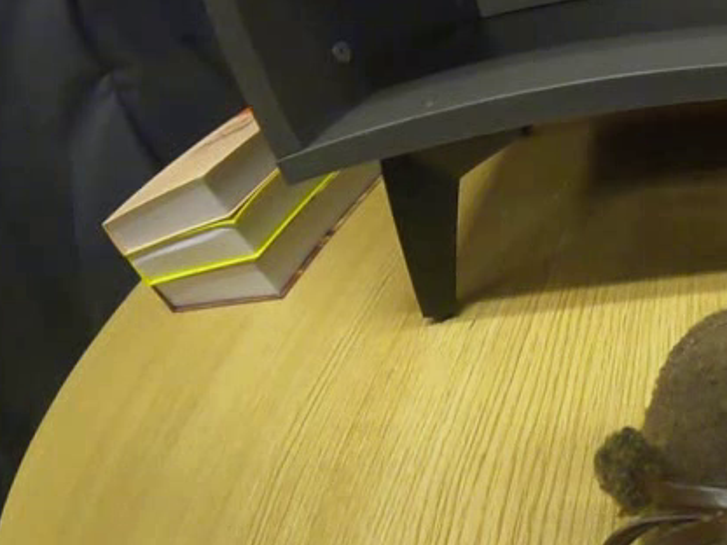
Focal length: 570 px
At what distance from the camera does the point @ (664, 72) appear? Tell me briefly. It's 154 mm away.
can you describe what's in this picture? a round-edged wooden table holds a small stack of books, a dark piece of furniture on tapered legs and part of a fuzzy brown object at the lower right.
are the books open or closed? closed, in a stack
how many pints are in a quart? 2 pints
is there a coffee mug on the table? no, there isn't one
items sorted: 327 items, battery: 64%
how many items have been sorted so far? 327 items
